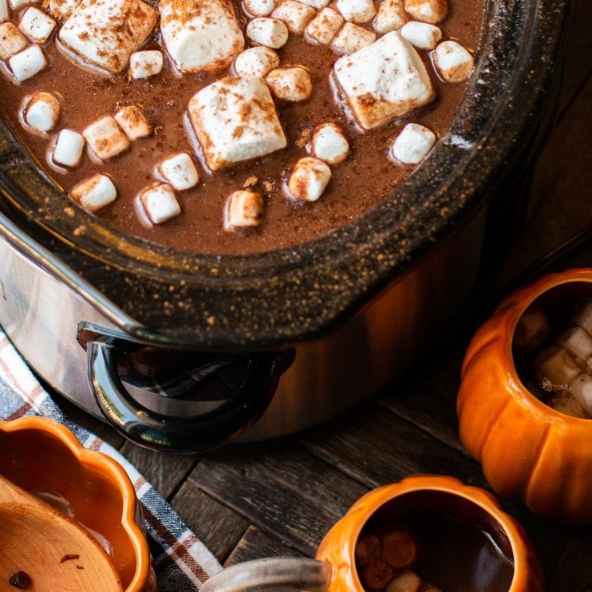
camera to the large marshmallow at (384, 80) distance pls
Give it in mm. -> approx. 692 mm
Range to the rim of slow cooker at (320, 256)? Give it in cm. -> approx. 66 cm
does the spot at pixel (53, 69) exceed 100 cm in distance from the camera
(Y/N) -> N
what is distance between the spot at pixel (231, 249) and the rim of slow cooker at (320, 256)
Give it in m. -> approx. 0.04 m
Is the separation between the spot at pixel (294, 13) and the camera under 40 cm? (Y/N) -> N
